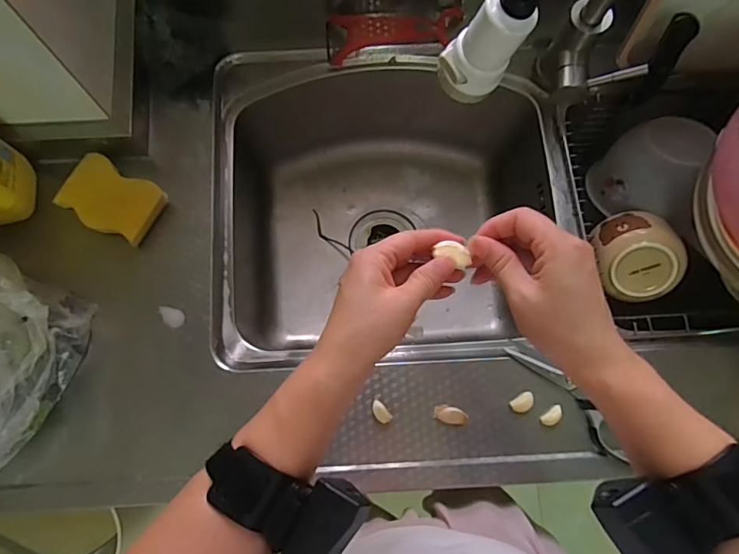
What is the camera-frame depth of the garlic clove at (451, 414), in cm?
49.6
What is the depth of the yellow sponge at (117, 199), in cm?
53.2
